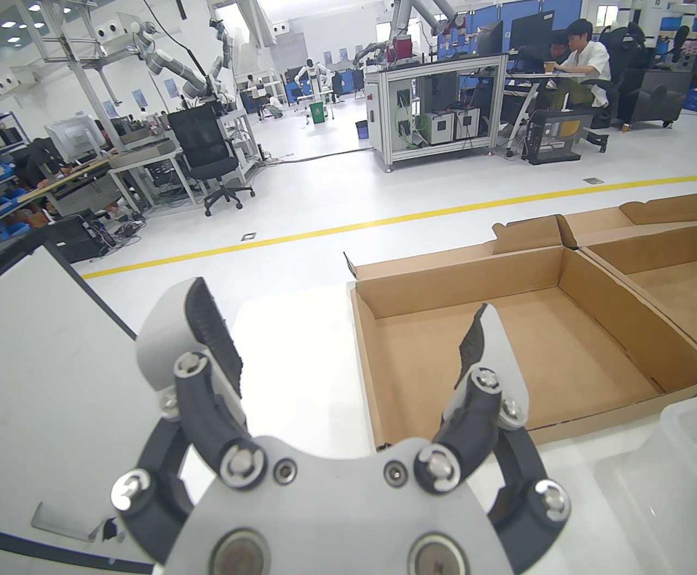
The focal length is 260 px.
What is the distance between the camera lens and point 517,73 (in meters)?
2.416

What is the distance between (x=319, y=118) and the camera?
5370 millimetres

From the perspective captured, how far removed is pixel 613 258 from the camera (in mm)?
359

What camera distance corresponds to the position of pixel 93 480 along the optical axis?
1.144 ft

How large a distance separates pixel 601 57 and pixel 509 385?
3.772m

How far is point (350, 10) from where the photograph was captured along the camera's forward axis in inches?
167.10

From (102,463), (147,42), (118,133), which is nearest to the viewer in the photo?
(102,463)

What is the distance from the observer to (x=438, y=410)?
0.284 metres

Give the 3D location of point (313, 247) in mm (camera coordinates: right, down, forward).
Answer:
(-197, -337, 1989)

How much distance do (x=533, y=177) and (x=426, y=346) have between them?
107.66 inches

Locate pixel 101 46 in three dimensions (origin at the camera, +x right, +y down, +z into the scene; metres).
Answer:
(-2.996, -3.087, 2.845)

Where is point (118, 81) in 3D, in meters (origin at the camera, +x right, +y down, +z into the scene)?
(-3.244, -3.080, 3.463)

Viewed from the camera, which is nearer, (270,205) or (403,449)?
(403,449)

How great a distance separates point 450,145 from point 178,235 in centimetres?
305.7

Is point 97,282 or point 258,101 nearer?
point 97,282

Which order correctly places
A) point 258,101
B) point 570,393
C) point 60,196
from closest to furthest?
point 570,393 → point 60,196 → point 258,101

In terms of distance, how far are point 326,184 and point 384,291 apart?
2.855 metres

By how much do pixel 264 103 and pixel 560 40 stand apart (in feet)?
17.445

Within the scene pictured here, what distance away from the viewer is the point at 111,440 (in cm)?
40.6

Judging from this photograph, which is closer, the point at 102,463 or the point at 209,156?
the point at 102,463

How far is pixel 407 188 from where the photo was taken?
8.164 ft

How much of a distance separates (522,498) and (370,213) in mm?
2317

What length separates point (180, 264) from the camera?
2.154 meters
